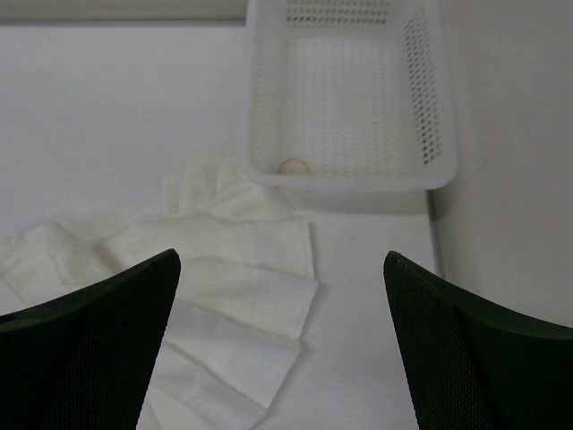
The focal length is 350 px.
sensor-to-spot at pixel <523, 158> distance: 34.0 centimetres.
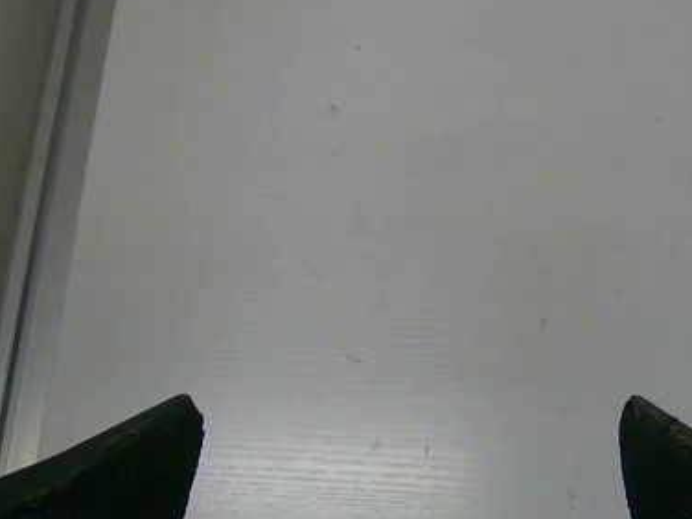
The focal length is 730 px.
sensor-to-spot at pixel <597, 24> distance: 49.5 centimetres.
